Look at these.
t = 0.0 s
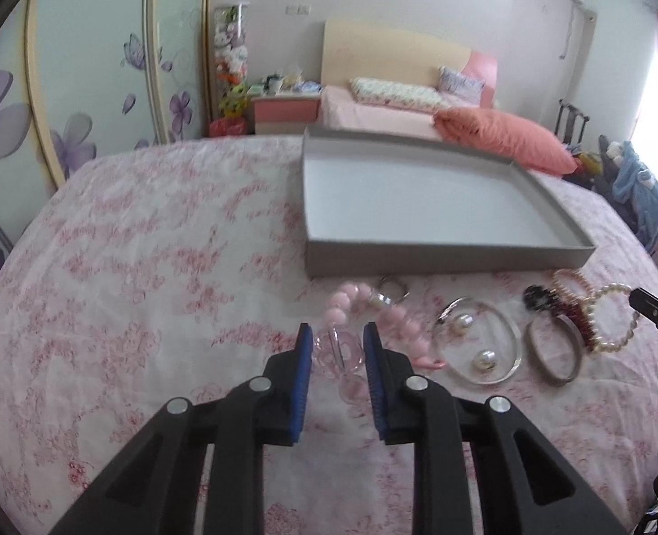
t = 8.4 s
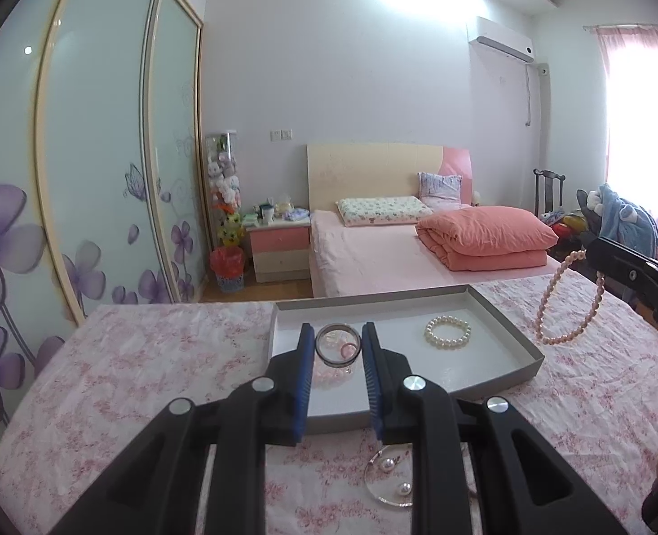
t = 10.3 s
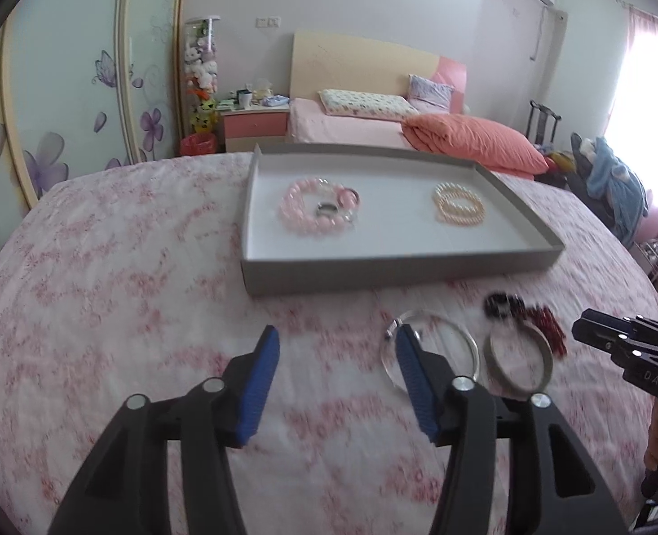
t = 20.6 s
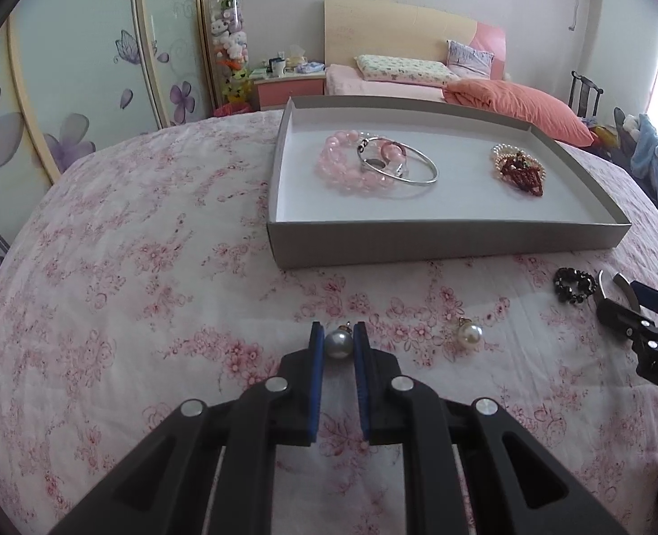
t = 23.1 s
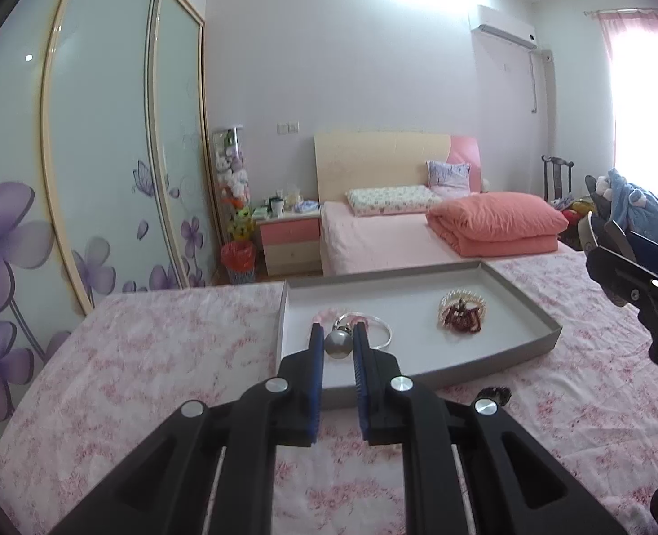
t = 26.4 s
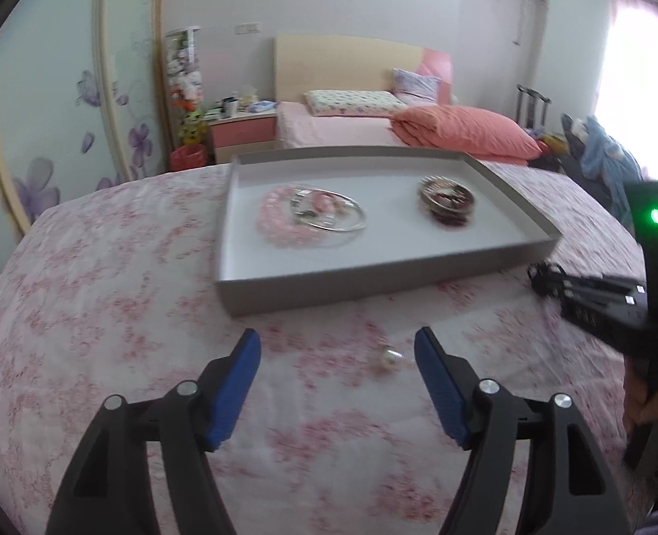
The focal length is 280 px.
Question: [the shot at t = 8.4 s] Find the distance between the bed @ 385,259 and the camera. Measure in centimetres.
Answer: 138.3

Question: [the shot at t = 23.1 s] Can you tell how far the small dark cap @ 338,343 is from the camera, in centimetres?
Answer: 12.4

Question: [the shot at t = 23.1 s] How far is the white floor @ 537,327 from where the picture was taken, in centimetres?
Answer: 27.9

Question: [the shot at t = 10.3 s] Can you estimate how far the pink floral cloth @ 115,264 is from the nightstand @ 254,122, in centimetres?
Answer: 177.3

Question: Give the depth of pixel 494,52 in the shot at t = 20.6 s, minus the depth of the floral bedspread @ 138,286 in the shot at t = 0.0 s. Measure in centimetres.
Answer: 123.7

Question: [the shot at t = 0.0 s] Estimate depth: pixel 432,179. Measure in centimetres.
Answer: 30.7

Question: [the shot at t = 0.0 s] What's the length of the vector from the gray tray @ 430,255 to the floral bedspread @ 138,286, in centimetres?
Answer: 22.0

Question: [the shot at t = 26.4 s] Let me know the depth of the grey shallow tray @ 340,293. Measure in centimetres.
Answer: 18.4

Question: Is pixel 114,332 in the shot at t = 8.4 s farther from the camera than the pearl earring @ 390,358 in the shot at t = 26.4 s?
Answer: Yes

